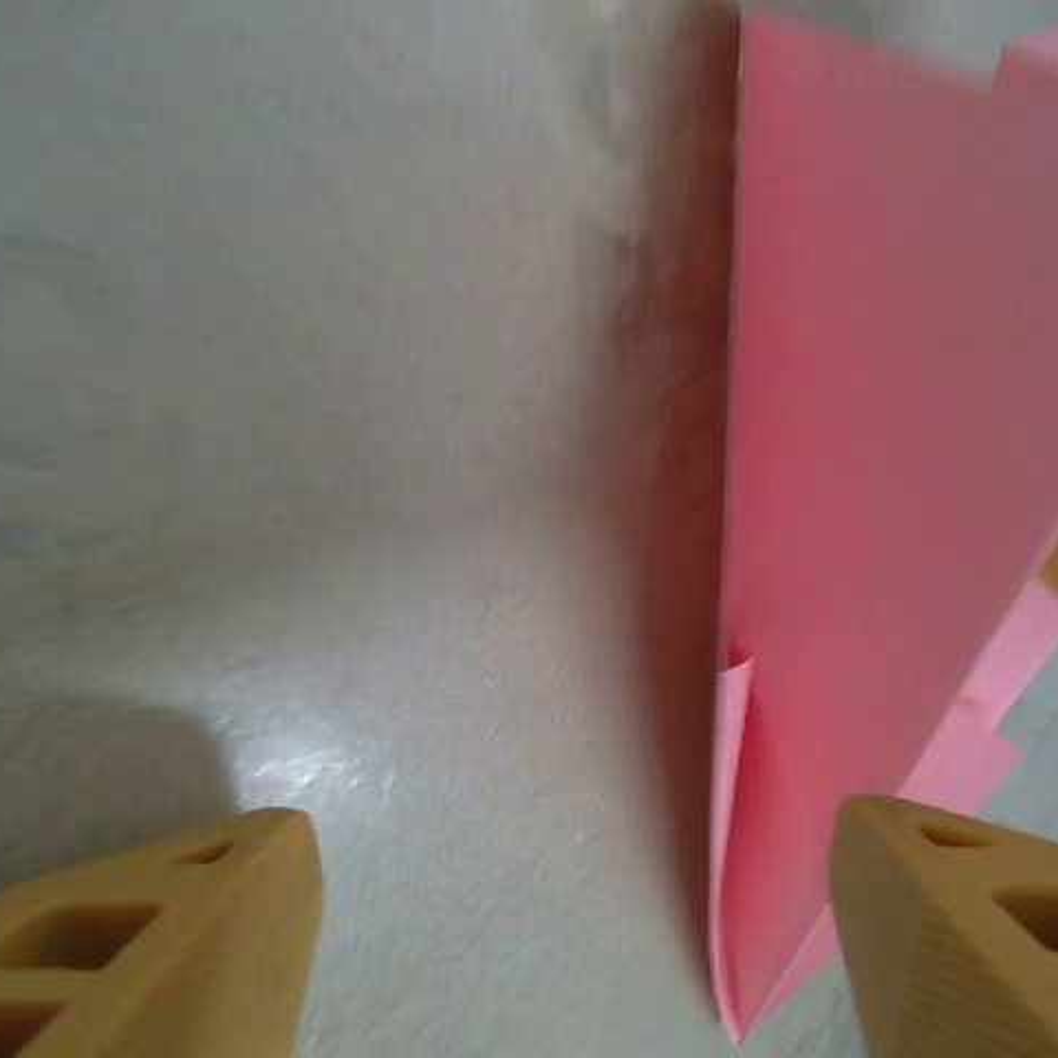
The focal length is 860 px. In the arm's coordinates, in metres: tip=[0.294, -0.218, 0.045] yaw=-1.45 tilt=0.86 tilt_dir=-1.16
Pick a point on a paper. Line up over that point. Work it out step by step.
Paper: pixel (977, 263)
Going straight down, the gripper lands at: (402, 748)
Error right in the picture ≈ 0.058 m
Error up in the picture ≈ 0.062 m
Picture right, in the arm's axes = (cos(yaw), sin(yaw)) = (cos(-1.45), sin(-1.45)) = (0.121, -0.993)
Picture up, in the arm's axes = (-sin(yaw), cos(yaw)) = (0.993, 0.121)
Move = error right × picture right + error up × picture up = 0.058 × (0.121, -0.993) + 0.062 × (0.993, 0.121) = (0.069, -0.050) m
Target = tip + move = (0.294, -0.218) + (0.069, -0.050) = (0.363, -0.268) m
Length of the move = √(0.069² + (-0.050)²) = 0.085 m
Lined up to begin with (within 0.02 m)? 0.085 ≥ 0.02, so no
